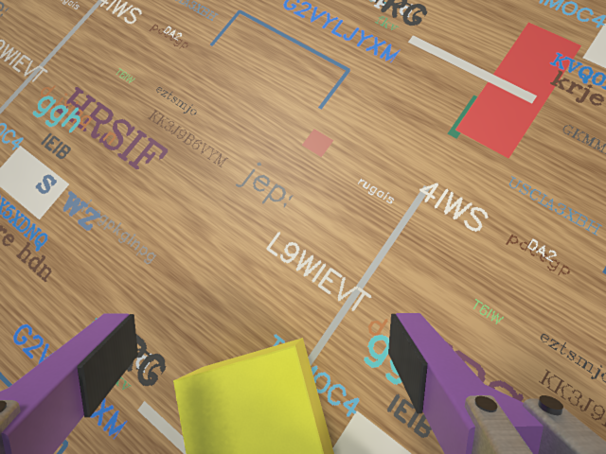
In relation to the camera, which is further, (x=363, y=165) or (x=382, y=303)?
(x=363, y=165)

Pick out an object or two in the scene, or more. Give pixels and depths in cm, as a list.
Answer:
- box [254,405]: 16.4 cm

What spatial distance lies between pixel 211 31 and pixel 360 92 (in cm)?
13.0

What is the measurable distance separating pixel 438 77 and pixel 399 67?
0.03m

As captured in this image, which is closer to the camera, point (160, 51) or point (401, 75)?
point (401, 75)

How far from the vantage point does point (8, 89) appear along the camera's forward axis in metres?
0.27

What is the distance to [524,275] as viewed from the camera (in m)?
0.20

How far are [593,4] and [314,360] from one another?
31.4 centimetres

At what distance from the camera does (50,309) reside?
228 millimetres

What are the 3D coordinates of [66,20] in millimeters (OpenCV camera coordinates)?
(-200, -175, 284)

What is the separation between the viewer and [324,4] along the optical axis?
0.26m

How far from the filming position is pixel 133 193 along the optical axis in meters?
0.24

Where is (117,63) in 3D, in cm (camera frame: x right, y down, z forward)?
(-14.8, -13.1, 26.8)

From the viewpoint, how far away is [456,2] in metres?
0.25

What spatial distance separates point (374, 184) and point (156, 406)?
0.20m

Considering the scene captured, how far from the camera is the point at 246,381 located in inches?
6.56

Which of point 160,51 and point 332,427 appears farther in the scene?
point 160,51

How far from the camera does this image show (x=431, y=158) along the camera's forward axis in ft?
0.74
